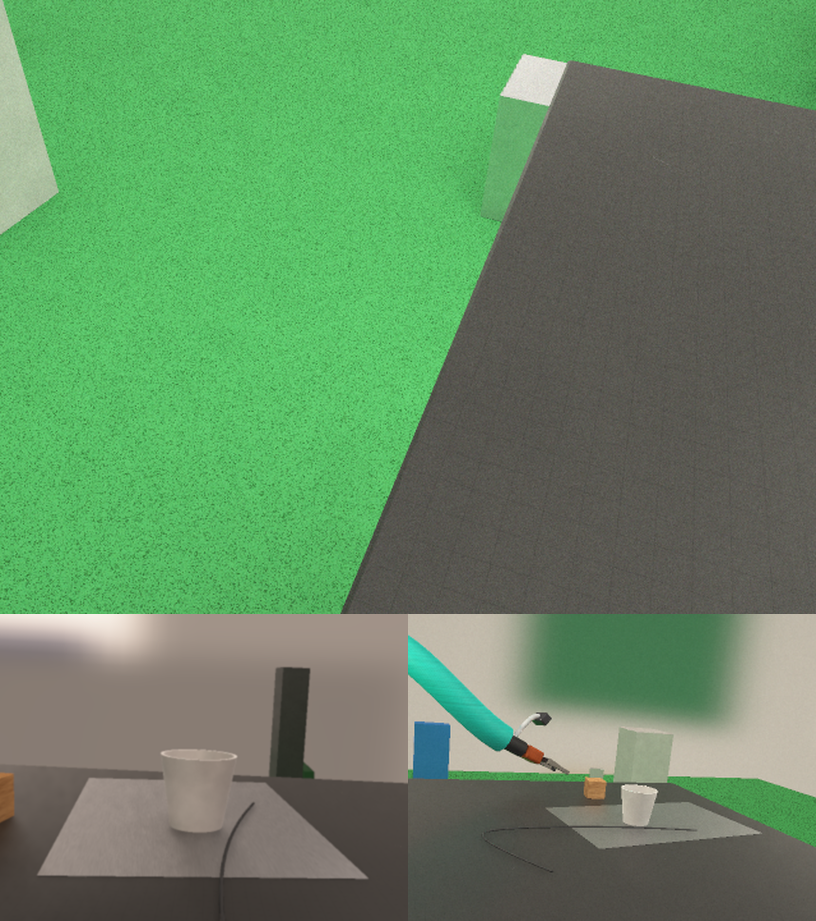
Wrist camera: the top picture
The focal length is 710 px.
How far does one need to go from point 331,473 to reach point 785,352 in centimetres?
101.8

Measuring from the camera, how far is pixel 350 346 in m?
1.439

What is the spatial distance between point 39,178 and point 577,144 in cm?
163.8

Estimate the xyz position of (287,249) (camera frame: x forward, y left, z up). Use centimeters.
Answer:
(166.5, 28.0, 13.5)

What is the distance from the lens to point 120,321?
1.446m

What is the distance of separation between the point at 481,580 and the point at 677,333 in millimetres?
131

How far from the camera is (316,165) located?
1.953 meters

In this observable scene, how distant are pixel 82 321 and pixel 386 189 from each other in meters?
0.814

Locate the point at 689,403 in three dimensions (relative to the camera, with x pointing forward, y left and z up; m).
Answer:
(0.240, -0.097, -0.033)

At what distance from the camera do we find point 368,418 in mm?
1302

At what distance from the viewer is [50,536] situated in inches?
42.94

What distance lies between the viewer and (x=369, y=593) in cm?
18.3

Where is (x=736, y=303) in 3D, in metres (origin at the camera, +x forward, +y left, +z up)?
(0.283, -0.133, 0.002)

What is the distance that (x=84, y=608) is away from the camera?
101.3 cm

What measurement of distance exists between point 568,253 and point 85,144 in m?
1.935

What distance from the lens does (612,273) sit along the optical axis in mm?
292

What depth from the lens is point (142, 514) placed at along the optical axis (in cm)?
112.8

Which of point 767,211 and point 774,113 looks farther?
point 774,113

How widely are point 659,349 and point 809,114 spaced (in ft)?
0.861
